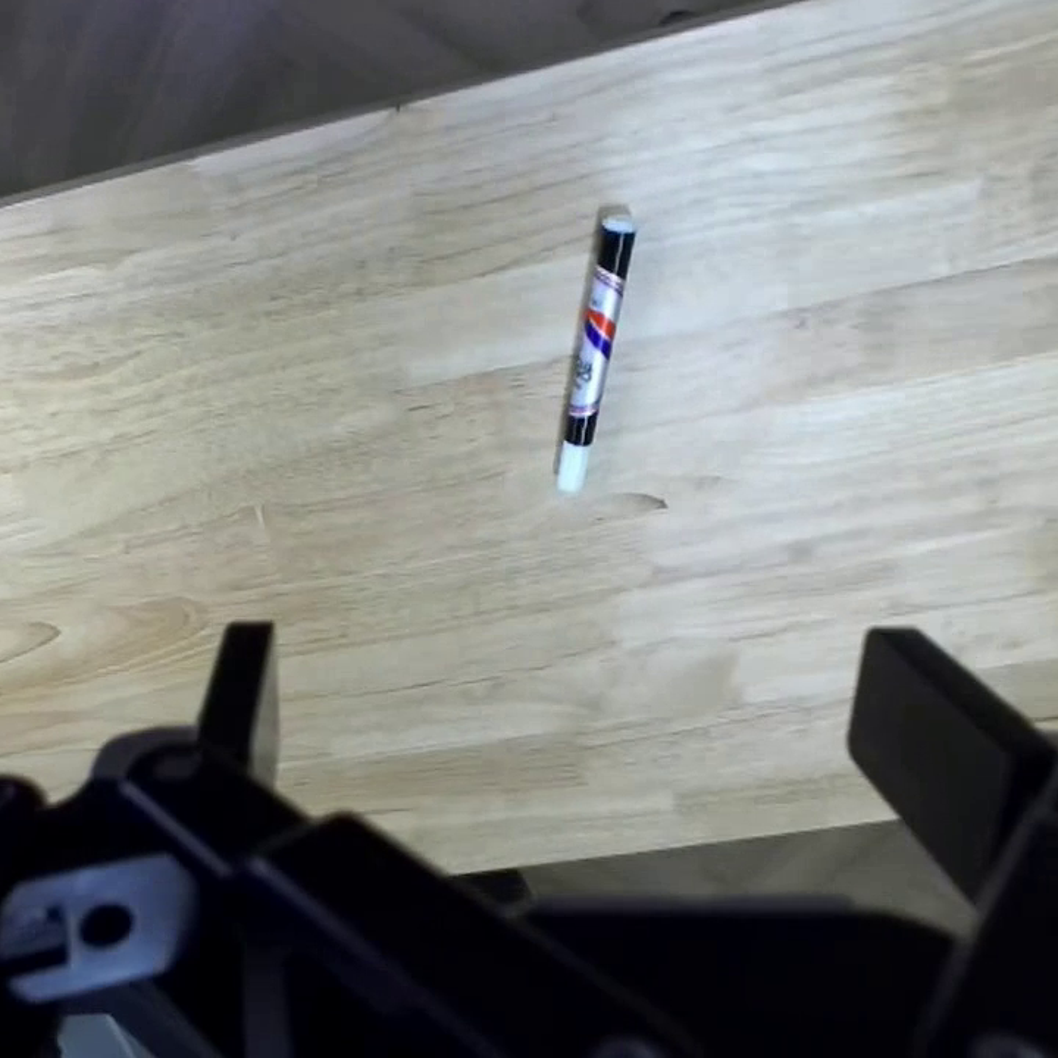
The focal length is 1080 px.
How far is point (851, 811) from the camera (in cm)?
71.3
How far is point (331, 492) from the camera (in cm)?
60.4
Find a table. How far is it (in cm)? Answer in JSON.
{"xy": [12, 443], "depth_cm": 59.9}
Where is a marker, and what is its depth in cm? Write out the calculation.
Location: (595, 354)
Edges: (568, 493), (621, 211)
Apparent size = √((621 − 568)² + (493 − 211)²) = 287 px
Physical size ≈ 14.9 cm
Distance from the camera = focal length × physical size ÷ apparent size = 1080 × 14.9 ÷ 287 = 56.1 cm
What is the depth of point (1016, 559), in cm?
60.0
